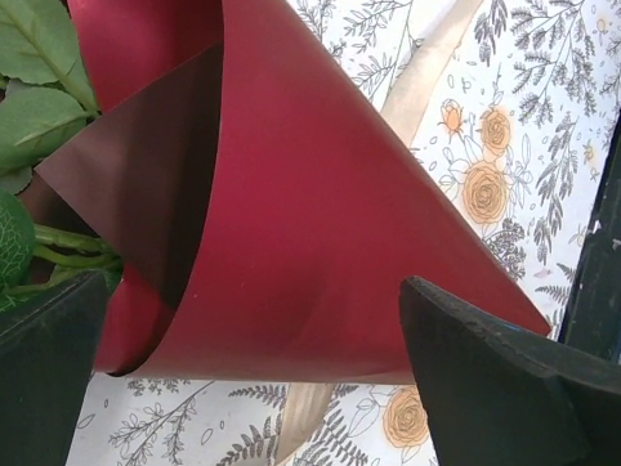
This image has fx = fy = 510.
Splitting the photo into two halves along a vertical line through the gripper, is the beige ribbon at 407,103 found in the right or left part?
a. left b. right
b
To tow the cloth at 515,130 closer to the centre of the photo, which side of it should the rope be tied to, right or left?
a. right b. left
b
